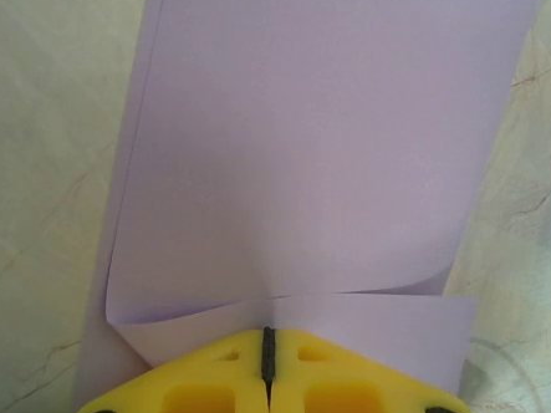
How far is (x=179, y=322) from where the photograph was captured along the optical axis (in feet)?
0.264

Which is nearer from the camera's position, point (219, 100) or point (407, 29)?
point (219, 100)

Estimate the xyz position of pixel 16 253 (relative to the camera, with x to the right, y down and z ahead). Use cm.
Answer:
(-3.2, 0.6, 5.9)

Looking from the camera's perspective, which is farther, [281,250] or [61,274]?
[281,250]

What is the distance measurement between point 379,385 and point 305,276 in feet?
0.097

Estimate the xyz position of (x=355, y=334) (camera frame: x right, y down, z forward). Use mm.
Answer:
(18, 29, 114)

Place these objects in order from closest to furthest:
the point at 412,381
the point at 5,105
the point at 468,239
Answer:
the point at 5,105 < the point at 412,381 < the point at 468,239

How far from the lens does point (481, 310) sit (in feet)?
0.549

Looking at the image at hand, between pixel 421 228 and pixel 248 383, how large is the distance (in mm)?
66

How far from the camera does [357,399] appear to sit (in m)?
0.074

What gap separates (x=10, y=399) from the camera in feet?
0.215

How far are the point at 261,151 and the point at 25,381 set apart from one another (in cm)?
4.7

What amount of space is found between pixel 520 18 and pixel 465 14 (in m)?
0.026

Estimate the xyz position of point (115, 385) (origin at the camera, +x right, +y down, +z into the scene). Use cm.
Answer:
(-2.5, 2.7, 7.6)

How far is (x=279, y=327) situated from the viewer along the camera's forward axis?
0.097 metres

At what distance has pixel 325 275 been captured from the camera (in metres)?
0.101

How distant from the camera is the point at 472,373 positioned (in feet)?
0.594

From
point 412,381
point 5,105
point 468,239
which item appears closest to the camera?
point 5,105

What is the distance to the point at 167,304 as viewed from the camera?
77 mm

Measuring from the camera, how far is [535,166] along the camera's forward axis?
157mm

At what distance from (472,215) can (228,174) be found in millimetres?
88

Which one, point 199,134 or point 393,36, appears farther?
point 393,36
